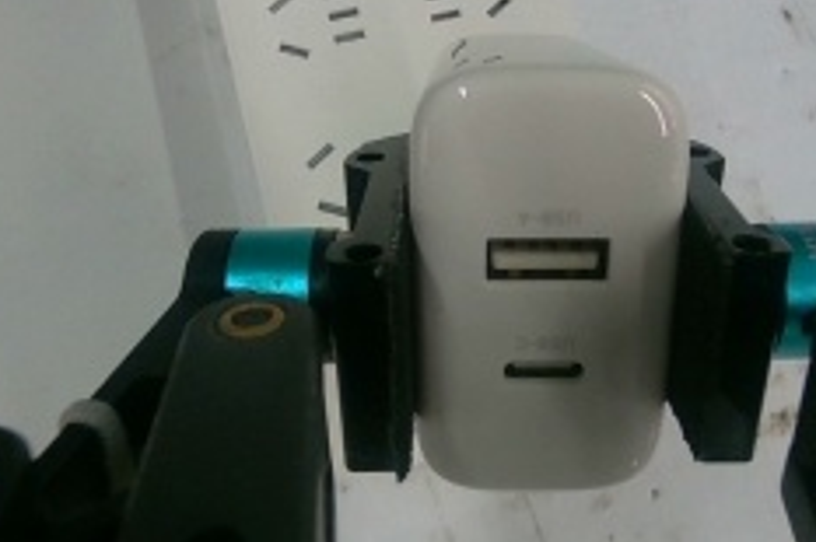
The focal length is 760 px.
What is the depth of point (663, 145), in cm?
8.9
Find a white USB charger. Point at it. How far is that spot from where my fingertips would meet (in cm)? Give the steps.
Where the fingertips would meet: pixel (525, 285), depth: about 11.2 cm
White USB charger: pixel (548, 288), depth: about 9.4 cm
Ahead = object depth - fingertip depth = 9.4 - 11.2 = -1.8 cm
Right of the fingertips: about 0.1 cm
Down from the fingertips: about -0.1 cm
Total distance = sqrt(ahead^2 + right^2 + down^2) = sqrt((-1.8)^2 + 0.1^2 + (-0.1)^2) = 1.8 cm
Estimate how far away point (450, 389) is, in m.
0.100
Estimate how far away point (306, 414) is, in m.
0.062
